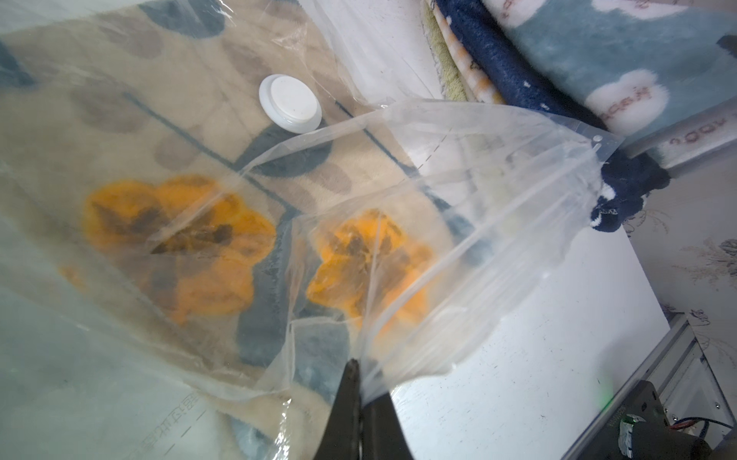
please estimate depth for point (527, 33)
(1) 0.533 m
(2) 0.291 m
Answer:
2
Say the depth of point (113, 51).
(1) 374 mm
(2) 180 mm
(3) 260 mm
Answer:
2
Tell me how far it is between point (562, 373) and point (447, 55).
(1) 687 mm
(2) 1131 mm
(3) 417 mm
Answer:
3
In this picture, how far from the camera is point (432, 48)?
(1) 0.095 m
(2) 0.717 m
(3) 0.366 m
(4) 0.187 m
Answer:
3
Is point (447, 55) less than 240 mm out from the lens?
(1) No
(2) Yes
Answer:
1
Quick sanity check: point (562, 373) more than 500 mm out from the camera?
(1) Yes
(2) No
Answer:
2
